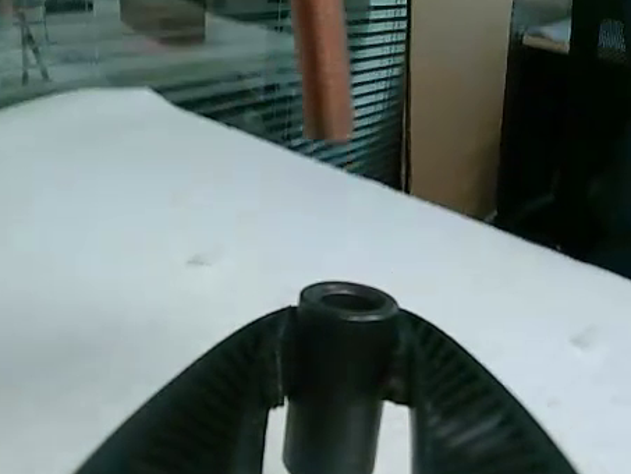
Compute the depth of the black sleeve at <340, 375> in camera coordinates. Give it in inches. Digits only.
4.7

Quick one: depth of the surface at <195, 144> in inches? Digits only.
24.7

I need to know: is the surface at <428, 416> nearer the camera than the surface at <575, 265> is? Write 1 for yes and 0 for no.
1

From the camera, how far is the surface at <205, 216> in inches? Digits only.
19.1

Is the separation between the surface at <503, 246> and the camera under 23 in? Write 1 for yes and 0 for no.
1

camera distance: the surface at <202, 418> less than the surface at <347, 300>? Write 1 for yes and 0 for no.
1

